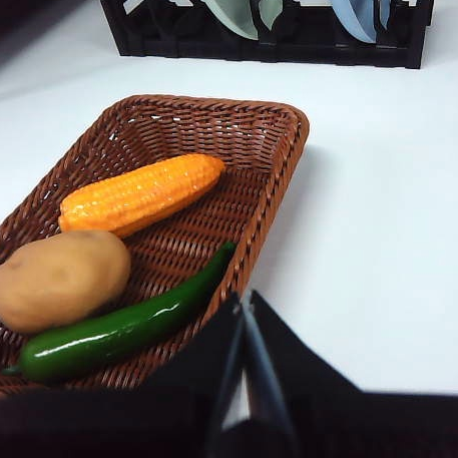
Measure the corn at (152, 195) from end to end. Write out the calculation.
True span: about 13.3 cm
Edges: (59, 226), (219, 173)
Span in the image = sqrt((219 - 59)^2 + (226 - 173)^2) = 169 px
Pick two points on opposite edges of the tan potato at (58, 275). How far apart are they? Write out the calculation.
True span: about 6.0 cm
Edges: (47, 238), (72, 322)
Span in the image = sqrt((72 - 47)^2 + (322 - 238)^2) = 88 px
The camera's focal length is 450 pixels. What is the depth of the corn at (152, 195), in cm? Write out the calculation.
Distance from the camera = focal length * true span / span in the image = 450 * 13.3 / 169 = 35.4 cm
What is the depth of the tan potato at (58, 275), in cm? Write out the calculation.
Distance from the camera = focal length * true span / span in the image = 450 * 6.0 / 88 = 30.7 cm
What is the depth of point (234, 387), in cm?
10.3
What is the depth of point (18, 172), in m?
0.500
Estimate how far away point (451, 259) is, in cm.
34.0
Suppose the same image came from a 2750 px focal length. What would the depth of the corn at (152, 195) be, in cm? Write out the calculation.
Distance from the camera = focal length * true span / span in the image = 2750 * 13.3 / 169 = 216.4 cm
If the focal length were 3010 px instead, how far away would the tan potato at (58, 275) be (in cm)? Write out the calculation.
Distance from the camera = focal length * true span / span in the image = 3010 * 6.0 / 88 = 205.2 cm
